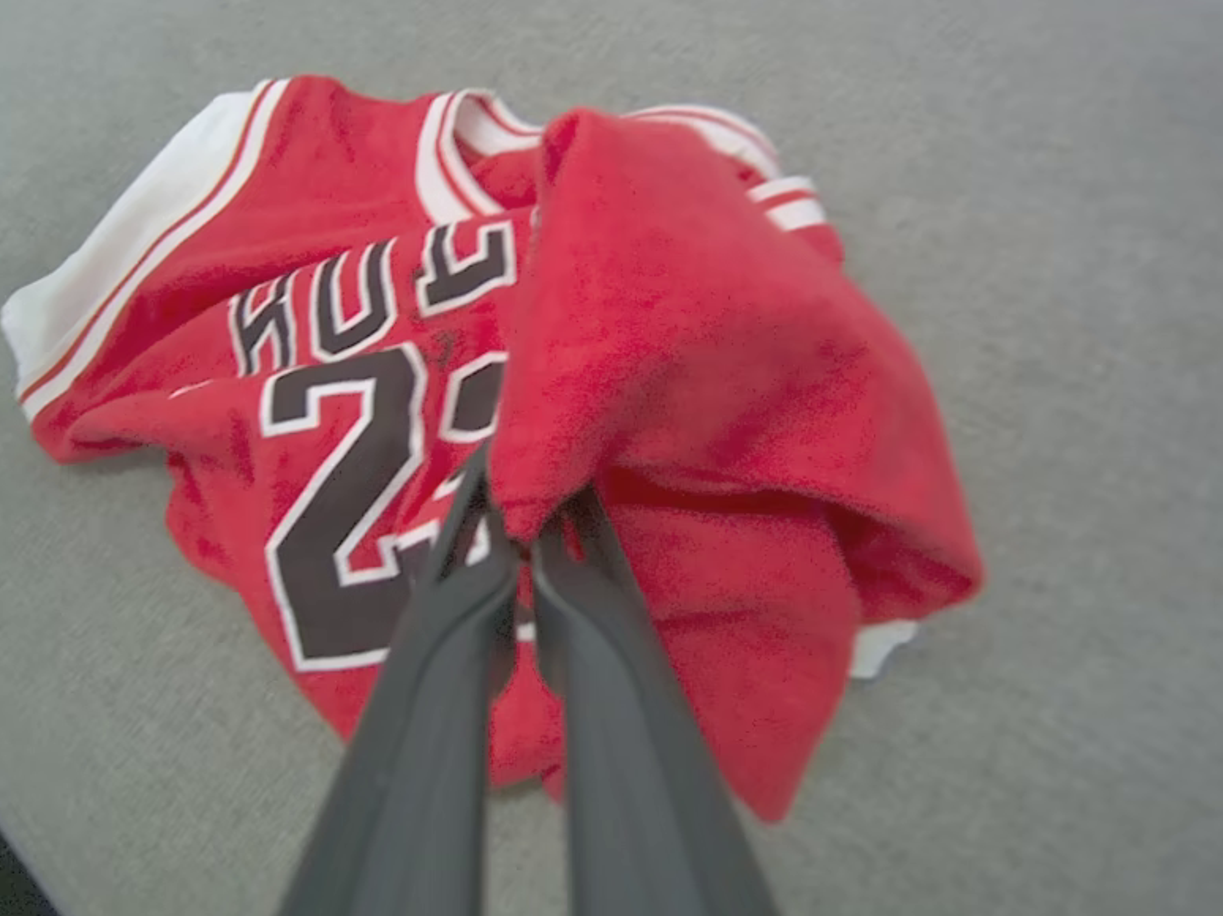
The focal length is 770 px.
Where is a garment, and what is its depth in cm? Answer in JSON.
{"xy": [386, 280], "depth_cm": 20.5}
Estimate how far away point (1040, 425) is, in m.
0.20
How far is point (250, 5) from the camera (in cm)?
38.1
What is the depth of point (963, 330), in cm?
21.4
